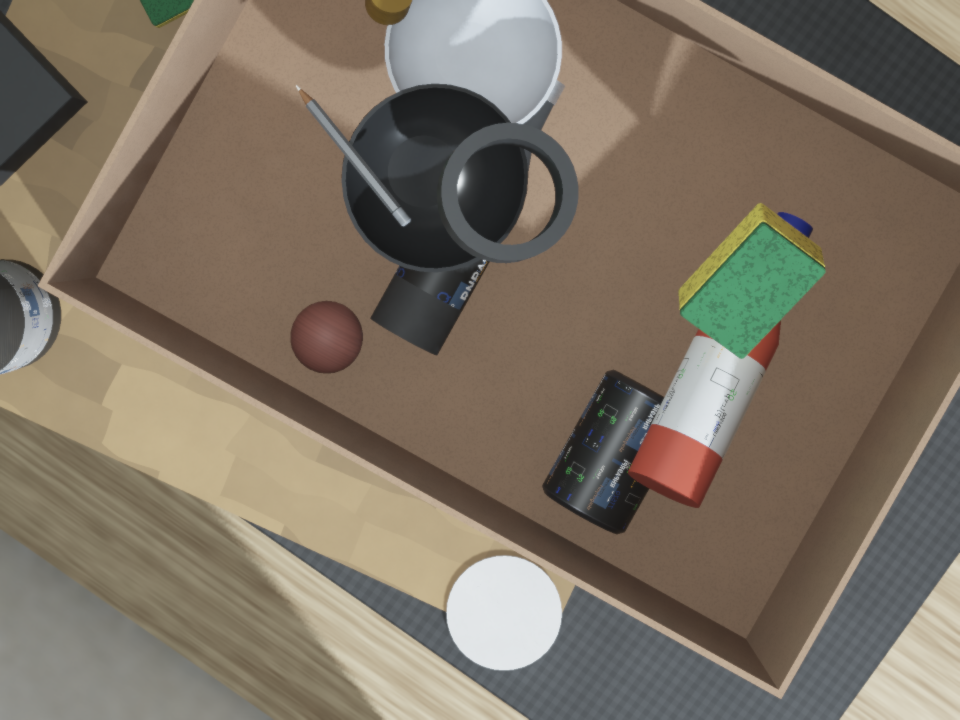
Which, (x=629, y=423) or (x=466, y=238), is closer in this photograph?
(x=466, y=238)

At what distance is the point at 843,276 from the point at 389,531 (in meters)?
0.413

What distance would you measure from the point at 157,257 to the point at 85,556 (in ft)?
2.951

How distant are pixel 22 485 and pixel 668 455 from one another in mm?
1149

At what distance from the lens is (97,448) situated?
1949 mm

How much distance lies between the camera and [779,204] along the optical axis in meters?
1.935

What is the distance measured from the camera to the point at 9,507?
276.1 centimetres

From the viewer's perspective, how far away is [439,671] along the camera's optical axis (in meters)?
2.770

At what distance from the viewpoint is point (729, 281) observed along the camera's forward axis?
177.0 cm

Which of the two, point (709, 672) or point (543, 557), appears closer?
point (543, 557)

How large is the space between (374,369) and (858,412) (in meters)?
0.385

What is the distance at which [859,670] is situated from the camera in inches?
77.17

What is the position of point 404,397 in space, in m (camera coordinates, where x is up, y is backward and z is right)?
(-0.030, -1.943, -0.060)

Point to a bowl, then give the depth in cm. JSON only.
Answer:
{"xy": [479, 50], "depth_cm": 189.6}

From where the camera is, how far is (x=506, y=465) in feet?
6.385

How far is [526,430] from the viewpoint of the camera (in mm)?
1945

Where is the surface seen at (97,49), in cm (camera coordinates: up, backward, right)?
(24.5, -193.2, -30.1)
